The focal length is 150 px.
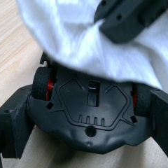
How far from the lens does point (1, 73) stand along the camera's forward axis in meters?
0.13

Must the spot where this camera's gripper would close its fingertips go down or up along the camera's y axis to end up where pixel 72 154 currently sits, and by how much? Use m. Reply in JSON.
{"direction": "down", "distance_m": 0.037}

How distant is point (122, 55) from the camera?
89 mm

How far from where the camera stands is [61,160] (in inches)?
3.71

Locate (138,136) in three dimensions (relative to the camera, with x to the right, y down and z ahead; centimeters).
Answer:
(2.4, 2.4, 6.9)

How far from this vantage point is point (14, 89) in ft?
0.39

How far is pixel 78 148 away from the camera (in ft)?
0.21

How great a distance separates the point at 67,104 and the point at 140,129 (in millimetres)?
35

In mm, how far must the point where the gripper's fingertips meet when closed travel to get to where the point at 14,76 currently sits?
65

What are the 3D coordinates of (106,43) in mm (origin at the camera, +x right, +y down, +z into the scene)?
(12, -22, 85)

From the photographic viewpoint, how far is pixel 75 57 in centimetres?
7.7

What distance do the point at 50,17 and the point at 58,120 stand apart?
2.00 inches

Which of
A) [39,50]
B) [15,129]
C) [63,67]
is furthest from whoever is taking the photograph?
[39,50]

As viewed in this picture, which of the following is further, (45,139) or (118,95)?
(45,139)

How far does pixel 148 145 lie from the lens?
3.99 inches

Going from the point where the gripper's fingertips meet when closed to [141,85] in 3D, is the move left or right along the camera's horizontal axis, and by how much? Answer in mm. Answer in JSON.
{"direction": "right", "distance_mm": 29}

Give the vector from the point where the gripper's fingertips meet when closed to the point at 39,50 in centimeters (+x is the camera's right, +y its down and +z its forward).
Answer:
(-4.5, -3.9, 2.9)

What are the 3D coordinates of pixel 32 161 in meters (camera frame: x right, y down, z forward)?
(-0.032, 0.049, 0.093)

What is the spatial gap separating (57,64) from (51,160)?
2.37 inches

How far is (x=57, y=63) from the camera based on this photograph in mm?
85

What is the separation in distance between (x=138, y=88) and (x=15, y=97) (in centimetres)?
6.3

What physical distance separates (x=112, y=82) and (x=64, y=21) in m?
0.04

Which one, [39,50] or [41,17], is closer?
[41,17]

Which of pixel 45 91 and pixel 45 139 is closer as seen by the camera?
pixel 45 91

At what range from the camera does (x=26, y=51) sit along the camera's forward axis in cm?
14.2

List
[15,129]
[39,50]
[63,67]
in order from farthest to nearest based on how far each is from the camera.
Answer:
[39,50] → [63,67] → [15,129]
